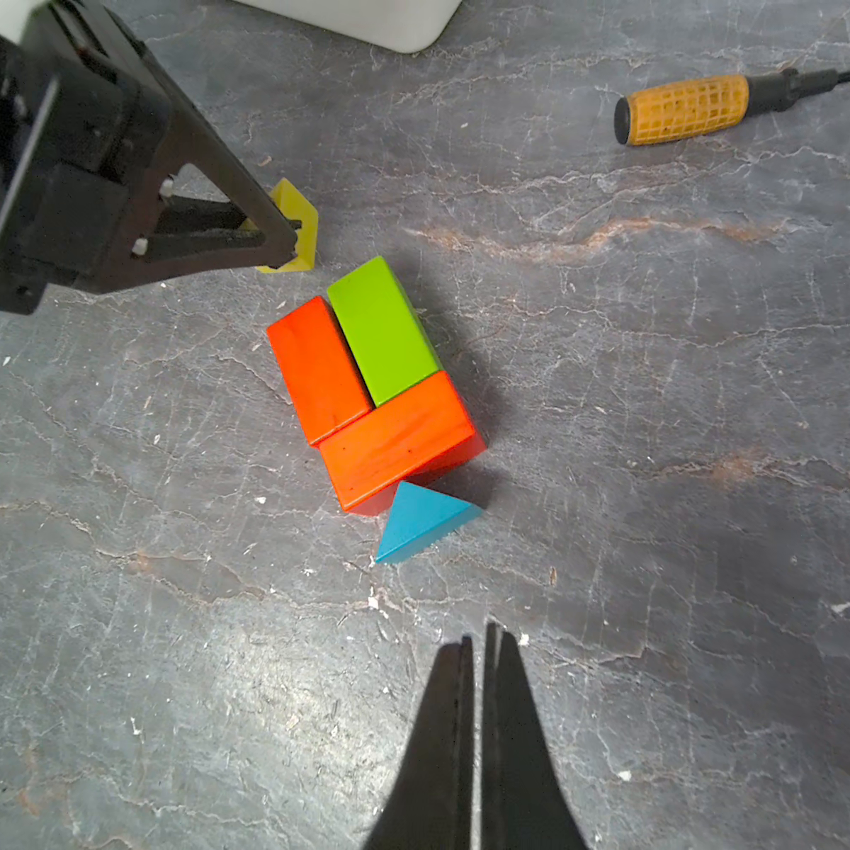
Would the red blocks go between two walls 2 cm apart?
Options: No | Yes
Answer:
No
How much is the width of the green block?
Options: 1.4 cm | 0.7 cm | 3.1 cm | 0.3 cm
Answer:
3.1 cm
